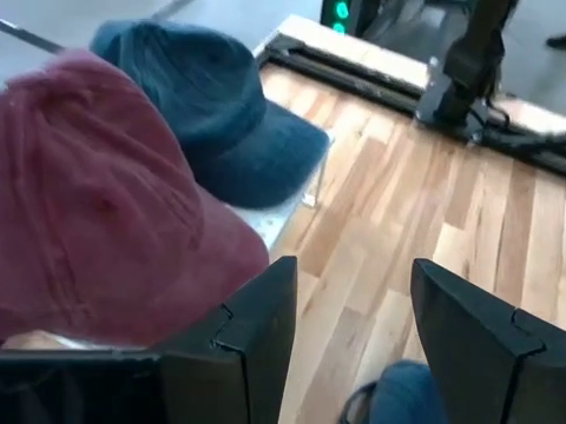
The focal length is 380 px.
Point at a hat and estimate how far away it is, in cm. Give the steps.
Position in the image: (255, 148)
Edge pixels: (136, 22), (295, 193)
Apparent size = sqrt((295 - 136)^2 + (193 - 22)^2) = 233 px
True size ≈ 21.6 cm
Distance from the camera = focal length * true size / apparent size = 380 * 21.6 / 233 = 35.2 cm
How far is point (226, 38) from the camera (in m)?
0.405
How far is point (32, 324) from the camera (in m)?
0.214
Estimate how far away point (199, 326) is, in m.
0.066
